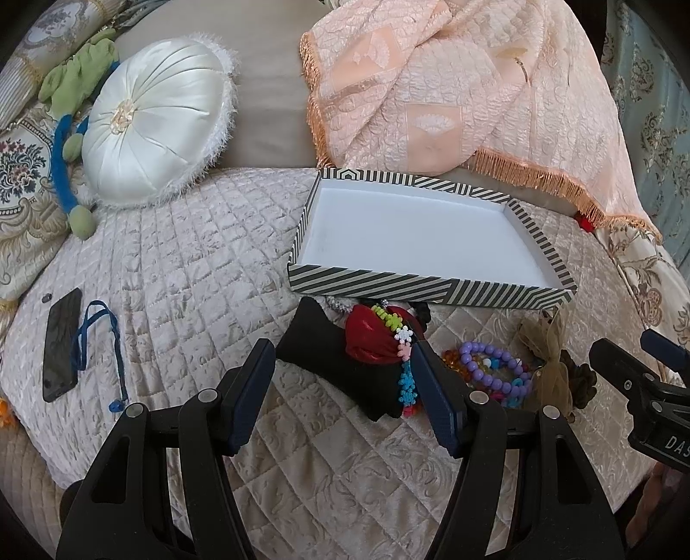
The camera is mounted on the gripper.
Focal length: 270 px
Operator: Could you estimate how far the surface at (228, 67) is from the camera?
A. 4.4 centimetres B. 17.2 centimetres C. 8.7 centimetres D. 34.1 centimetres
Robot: D
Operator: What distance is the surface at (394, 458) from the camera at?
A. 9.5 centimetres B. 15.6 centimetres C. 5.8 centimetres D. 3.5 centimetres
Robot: B
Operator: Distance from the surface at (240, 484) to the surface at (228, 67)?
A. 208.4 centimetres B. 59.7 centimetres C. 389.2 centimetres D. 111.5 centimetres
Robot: B
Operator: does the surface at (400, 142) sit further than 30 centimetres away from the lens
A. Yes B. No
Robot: A
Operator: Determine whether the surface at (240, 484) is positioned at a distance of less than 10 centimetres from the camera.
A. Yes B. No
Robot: B
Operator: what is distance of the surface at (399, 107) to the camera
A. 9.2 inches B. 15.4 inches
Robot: B
